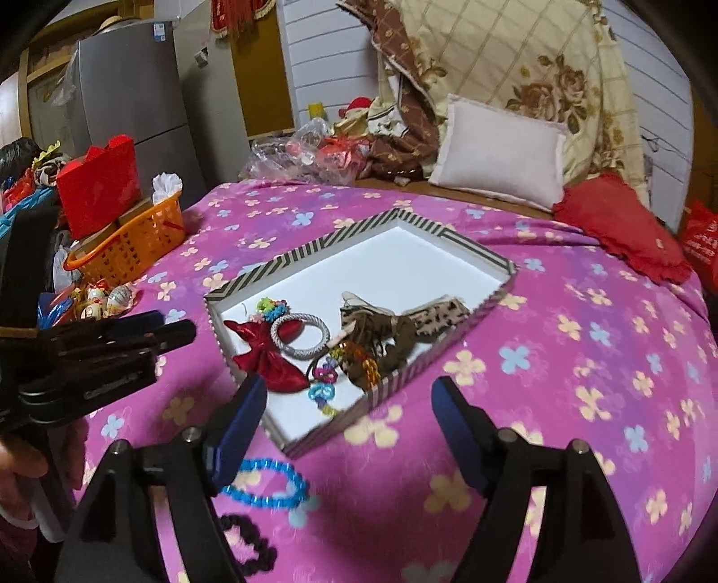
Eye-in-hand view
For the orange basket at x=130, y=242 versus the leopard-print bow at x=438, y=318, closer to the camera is the leopard-print bow.
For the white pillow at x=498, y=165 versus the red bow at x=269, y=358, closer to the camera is the red bow.
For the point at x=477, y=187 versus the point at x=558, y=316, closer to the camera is the point at x=558, y=316.
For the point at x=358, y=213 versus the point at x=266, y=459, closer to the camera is the point at x=266, y=459.
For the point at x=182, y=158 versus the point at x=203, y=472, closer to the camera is the point at x=203, y=472.
